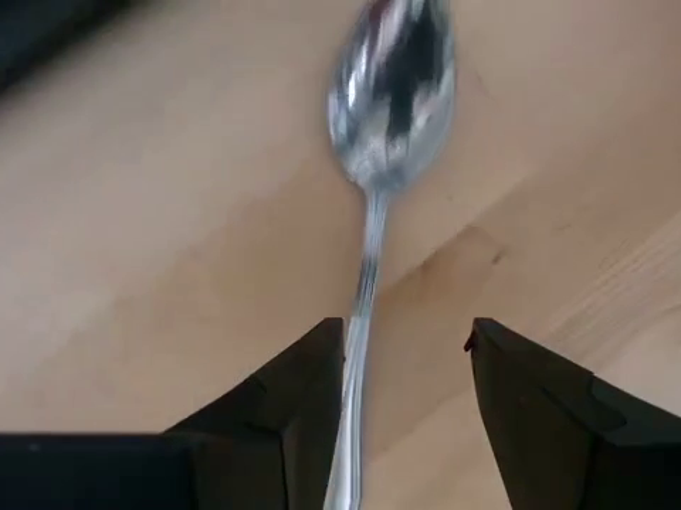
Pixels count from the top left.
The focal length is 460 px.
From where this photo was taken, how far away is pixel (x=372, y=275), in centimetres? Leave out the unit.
15.7

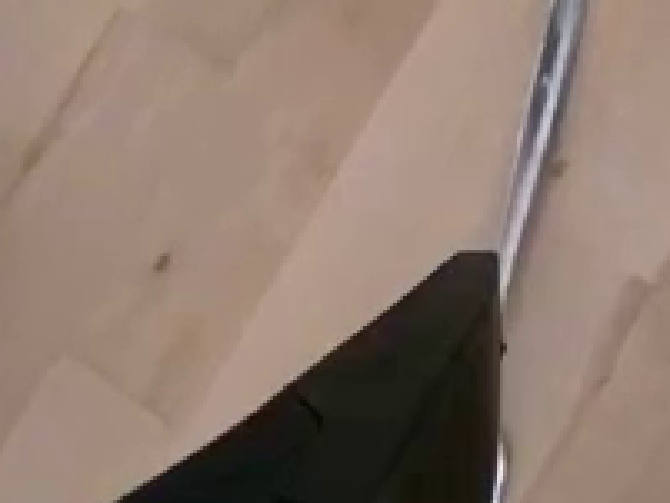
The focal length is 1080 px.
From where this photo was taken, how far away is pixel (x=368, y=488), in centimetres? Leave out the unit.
6.4

